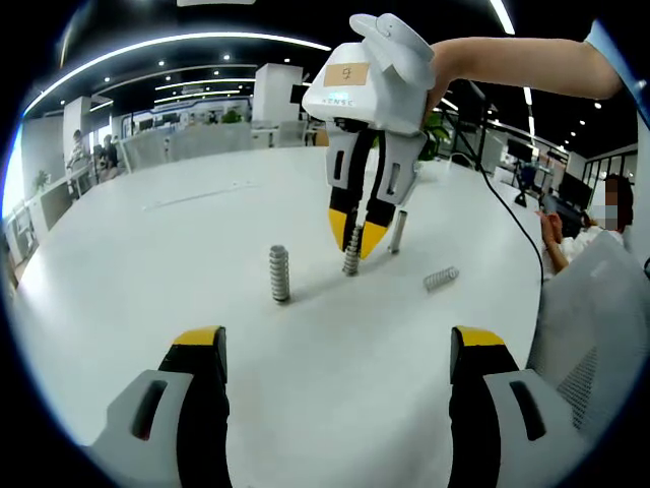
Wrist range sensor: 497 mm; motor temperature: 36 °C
What depth does the camera see pixel (383, 119) at? Tell me briefly. Answer: Maybe 10.0 cm.
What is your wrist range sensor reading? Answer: My wrist range sensor reads 497 mm.
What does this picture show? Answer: A hand-held gripper with yellow-tipped jaws is closed around a small metal spring on a white table in an office, with a few similar pieces nearby.
Judge whether the spring at pixel (351, 256) lies more than 10 cm away from the camera. Answer: yes
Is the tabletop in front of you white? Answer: Yes, it's white.
Compute the depth of pixel (312, 186) in camera coordinates. Tell me briefly. Answer: Maybe 50.9 cm.
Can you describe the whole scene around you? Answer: A large white table fills most of the view, with small metal springs on it and a white hand-held gripper reaching in from above. Beyond it is an open office with a dark ceiling, bright strip lights, plants and partitions. A person is sitting at the right, and others are visible in the distance at the left.
am i right that pixel (302, 386) is further from camera than pixel (312, 249) Answer: no
